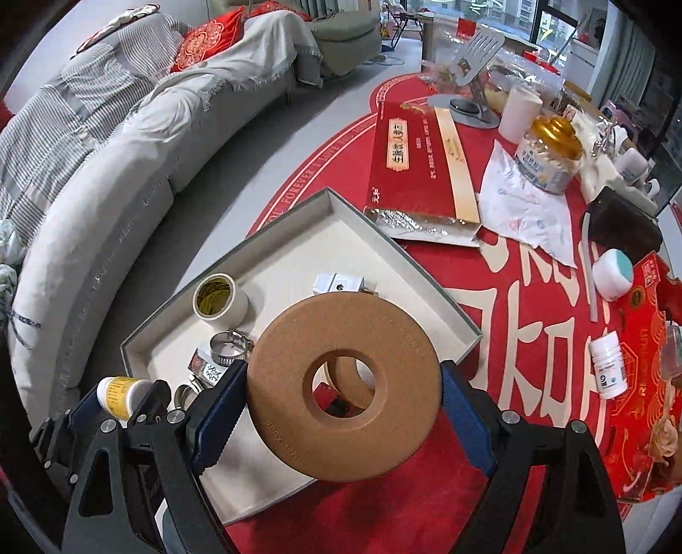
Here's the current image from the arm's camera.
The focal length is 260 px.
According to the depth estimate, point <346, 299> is 110 mm from the camera.
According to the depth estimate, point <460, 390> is 87 mm from the camera.
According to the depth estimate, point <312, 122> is 1107 mm from the camera.
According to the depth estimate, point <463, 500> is 158 mm from the camera.
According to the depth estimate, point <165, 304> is 219 mm from the camera.
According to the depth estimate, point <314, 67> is 1002 mm from the camera.
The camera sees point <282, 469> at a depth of 181 mm.
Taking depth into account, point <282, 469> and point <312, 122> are 1363 mm apart.
